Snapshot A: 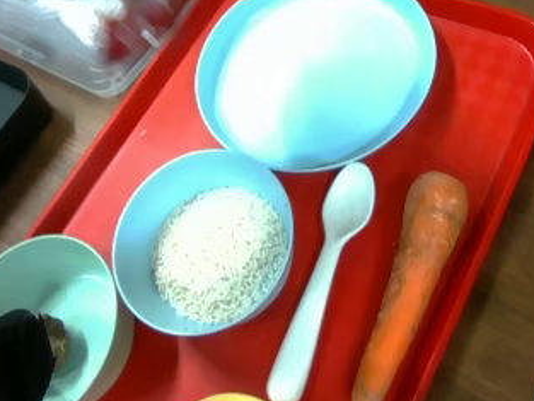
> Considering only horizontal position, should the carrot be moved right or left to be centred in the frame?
left
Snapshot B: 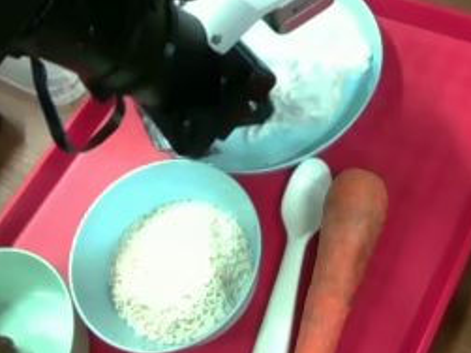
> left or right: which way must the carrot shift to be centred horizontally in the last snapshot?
left
